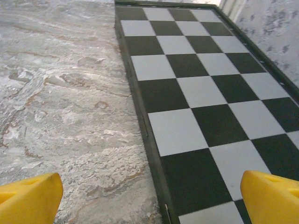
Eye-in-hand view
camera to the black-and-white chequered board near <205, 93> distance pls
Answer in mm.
approx. 179 millimetres
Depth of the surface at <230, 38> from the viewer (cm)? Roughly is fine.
approx. 26 centimetres
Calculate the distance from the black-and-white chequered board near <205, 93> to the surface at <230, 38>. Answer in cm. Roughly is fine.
approx. 13 centimetres
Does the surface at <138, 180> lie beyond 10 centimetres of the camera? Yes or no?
yes
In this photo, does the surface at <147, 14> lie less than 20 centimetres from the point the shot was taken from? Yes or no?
no
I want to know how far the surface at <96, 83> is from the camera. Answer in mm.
approx. 223 millimetres
